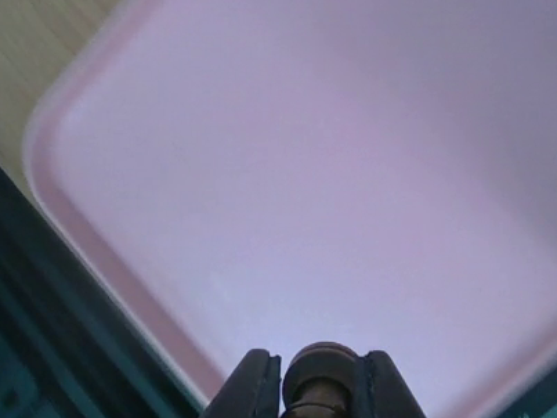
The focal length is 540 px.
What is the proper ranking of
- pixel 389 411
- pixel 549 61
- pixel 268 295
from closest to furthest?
pixel 389 411
pixel 549 61
pixel 268 295

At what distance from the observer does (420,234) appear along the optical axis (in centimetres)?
21.0

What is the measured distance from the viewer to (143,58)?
0.245 m

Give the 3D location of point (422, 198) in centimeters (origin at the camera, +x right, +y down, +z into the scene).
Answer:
(5.6, -0.4, 21.0)

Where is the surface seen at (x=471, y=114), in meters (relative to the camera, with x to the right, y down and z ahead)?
(0.075, -0.037, 0.203)

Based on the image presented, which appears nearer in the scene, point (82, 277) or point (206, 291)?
point (206, 291)

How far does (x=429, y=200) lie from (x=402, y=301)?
0.135 ft

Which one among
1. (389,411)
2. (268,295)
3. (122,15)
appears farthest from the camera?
(122,15)

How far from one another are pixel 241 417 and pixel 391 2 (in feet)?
0.616

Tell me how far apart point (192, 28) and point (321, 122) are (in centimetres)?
7.2

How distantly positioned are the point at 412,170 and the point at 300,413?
0.474 feet

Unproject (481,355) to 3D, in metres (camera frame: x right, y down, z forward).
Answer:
(0.078, 0.056, 0.204)

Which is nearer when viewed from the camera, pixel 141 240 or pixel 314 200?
pixel 314 200

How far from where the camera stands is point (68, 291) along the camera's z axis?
0.263m

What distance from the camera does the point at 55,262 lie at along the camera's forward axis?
266 millimetres

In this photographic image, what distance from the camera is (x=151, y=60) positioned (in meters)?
0.244

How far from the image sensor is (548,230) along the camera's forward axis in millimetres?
195

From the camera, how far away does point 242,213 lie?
23.3 cm

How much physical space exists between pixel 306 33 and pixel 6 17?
154 mm

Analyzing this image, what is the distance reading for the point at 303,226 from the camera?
0.737ft

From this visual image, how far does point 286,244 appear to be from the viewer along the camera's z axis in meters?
0.227

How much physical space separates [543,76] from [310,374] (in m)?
0.158

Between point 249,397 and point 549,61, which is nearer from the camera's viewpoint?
point 249,397
